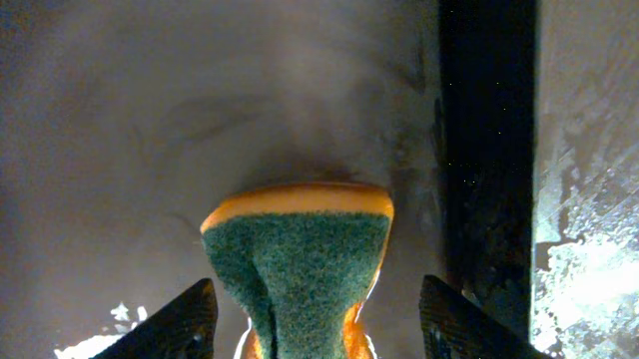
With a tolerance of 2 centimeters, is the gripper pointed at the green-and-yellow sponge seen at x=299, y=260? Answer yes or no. Yes.
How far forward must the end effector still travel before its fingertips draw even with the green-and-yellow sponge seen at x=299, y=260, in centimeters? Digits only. 0.6
